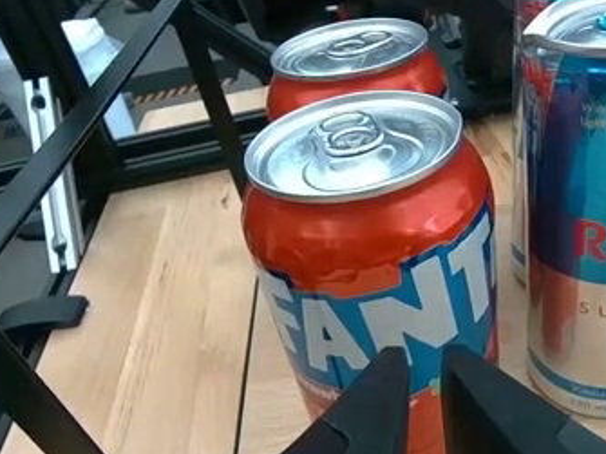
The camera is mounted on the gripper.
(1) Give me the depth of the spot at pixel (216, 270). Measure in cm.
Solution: 40.1 cm.
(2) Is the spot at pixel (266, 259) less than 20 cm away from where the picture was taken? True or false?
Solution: True.
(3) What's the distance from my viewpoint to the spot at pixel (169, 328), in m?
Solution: 0.360 m.
